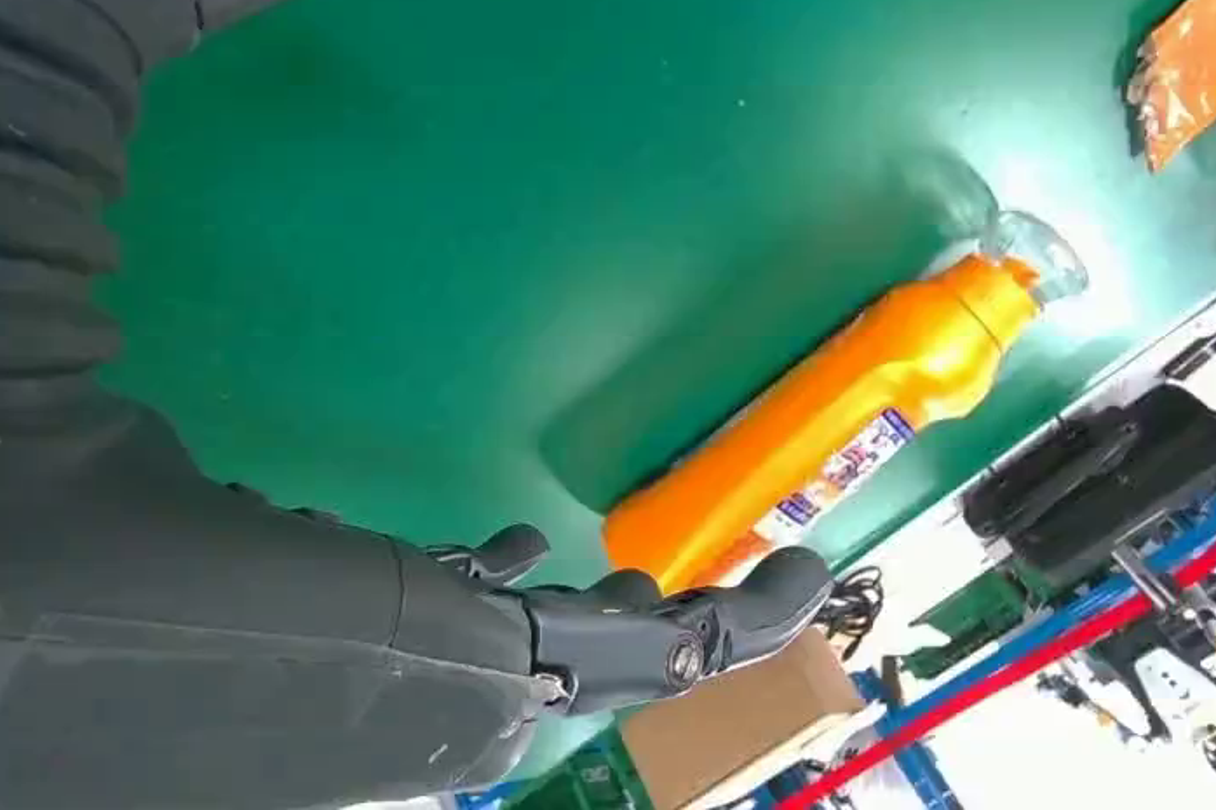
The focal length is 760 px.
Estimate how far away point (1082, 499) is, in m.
0.802
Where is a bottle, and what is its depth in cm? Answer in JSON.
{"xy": [899, 375], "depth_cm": 37.9}
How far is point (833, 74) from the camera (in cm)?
28.2
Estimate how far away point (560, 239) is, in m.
0.282
